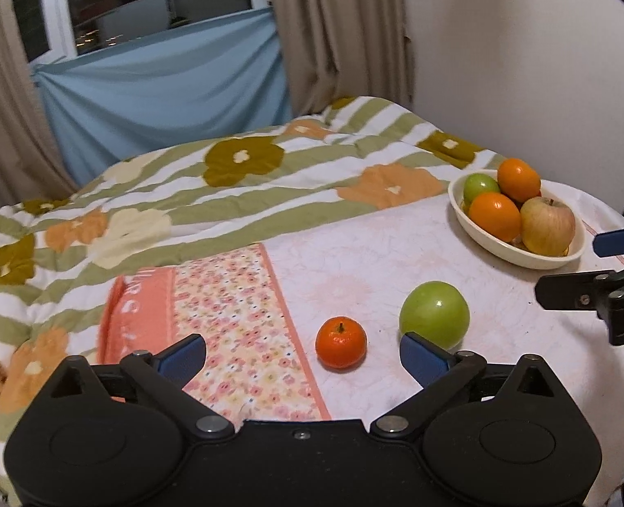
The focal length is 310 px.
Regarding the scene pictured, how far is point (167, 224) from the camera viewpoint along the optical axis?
69.8 centimetres

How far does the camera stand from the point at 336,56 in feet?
3.44

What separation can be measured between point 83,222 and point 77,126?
0.69 m

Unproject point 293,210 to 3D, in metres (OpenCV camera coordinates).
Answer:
(-0.043, -0.100, 0.704)

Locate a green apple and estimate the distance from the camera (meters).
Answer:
[434, 315], 0.198 meters

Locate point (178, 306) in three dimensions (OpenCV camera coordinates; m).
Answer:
(-0.134, 0.052, 0.283)

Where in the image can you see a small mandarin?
(341, 342)

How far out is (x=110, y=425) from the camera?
50 mm

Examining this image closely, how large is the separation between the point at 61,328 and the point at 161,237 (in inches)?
13.31

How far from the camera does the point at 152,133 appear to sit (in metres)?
1.21

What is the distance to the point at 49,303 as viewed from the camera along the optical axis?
0.56 m

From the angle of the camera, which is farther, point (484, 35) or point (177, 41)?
point (177, 41)

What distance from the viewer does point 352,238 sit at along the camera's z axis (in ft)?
1.11

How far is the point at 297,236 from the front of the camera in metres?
0.36

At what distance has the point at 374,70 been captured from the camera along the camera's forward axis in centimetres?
126.4

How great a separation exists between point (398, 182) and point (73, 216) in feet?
3.42

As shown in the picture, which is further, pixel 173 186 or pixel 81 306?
pixel 173 186

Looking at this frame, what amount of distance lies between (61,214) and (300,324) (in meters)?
1.08

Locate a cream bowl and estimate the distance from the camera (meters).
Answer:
(471, 224), 0.289 meters

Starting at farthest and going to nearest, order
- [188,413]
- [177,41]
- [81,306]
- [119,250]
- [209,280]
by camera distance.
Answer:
[177,41] → [119,250] → [81,306] → [209,280] → [188,413]
